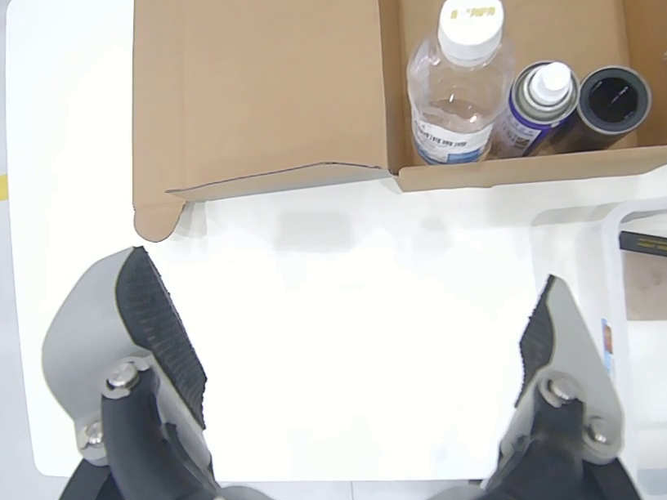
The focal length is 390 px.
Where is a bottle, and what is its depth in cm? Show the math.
Location: (458, 90)
Edge pixels: (407, 75), (512, 75)
Size in pixels = 512 − 407 = 105 px
Physical size ≈ 6.3 cm
Depth = focal length × physical size ÷ size in pixels = 390 × 6.3 ÷ 105 = 23.4 cm
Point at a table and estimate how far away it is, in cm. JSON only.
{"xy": [327, 360], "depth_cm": 38.1}
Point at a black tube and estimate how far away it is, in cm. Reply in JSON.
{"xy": [614, 102], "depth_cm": 28.1}
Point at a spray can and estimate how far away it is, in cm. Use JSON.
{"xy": [542, 108], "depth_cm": 25.2}
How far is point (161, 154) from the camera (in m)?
0.387
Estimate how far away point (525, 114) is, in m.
0.262
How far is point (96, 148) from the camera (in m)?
0.431
